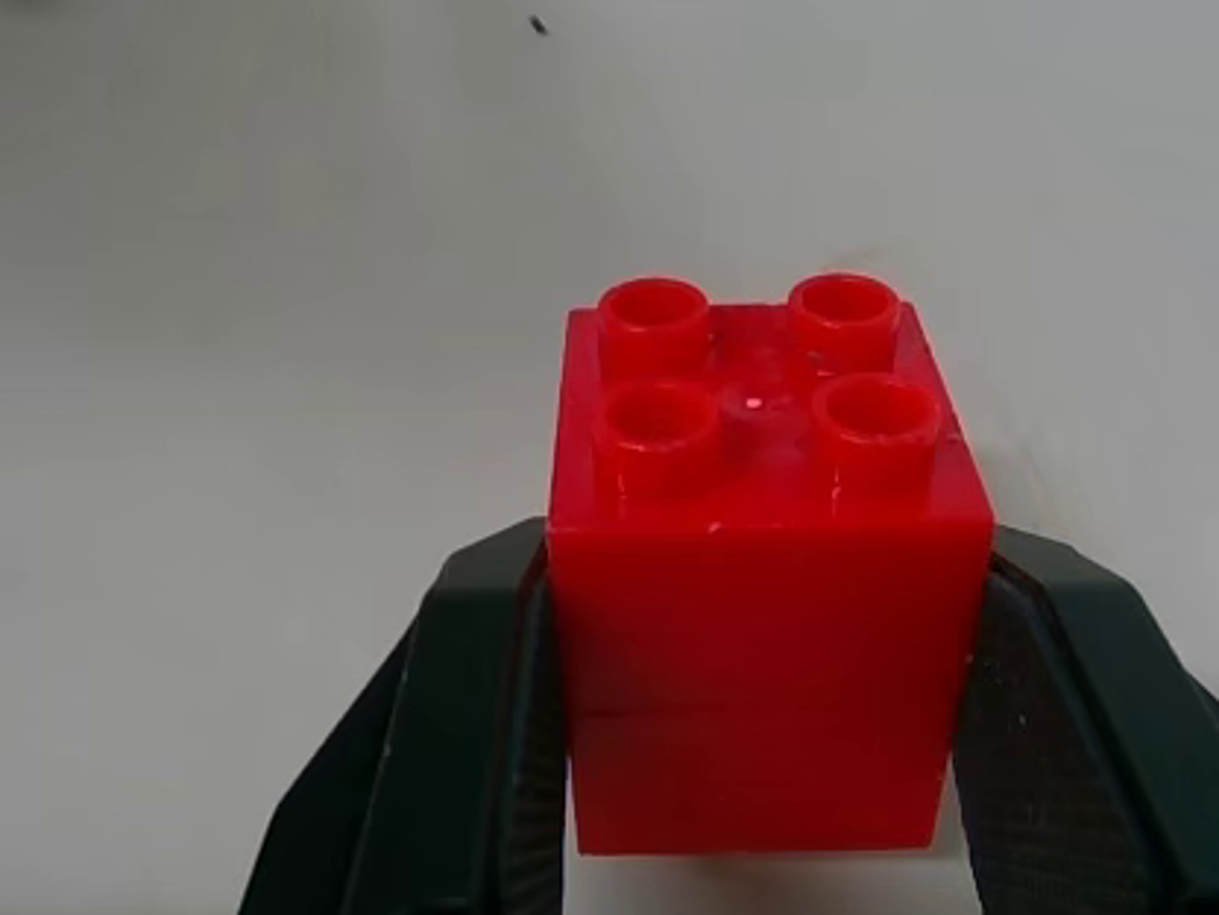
Question: The red cube @ (766,494) — how long is it?
Answer: 1.7 inches

Question: How much is the width of the red cube @ (766,494)?
Answer: 1.2 inches

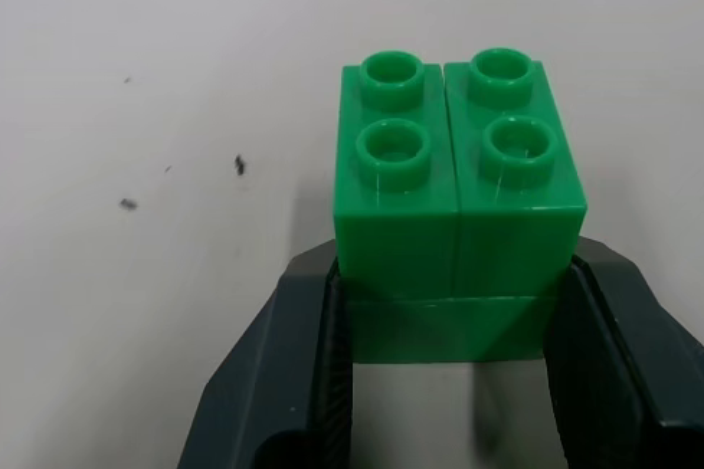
Question: The green cube @ (395,210) — how long is it?
Answer: 1.6 inches

Question: How much is the width of the green cube @ (395,210)?
Answer: 0.7 inches

